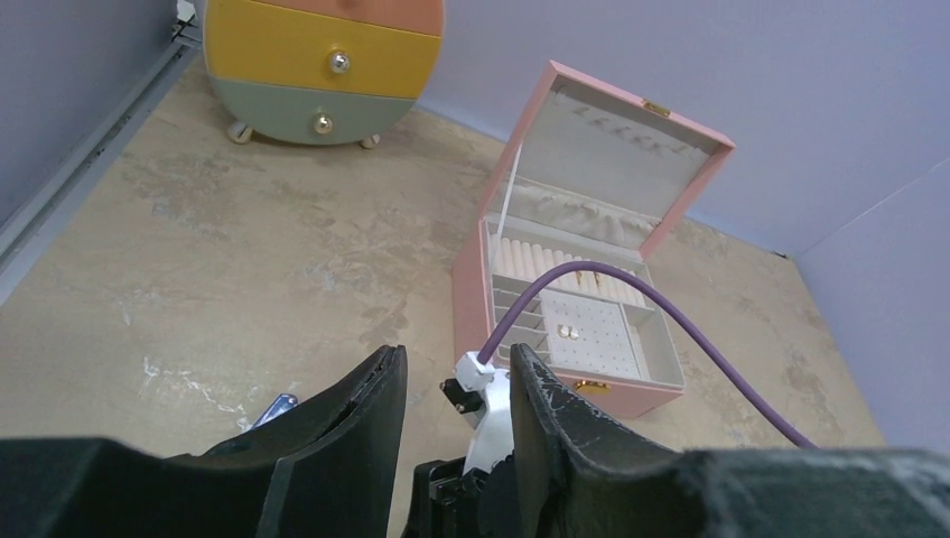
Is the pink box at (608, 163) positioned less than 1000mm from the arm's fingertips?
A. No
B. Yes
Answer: B
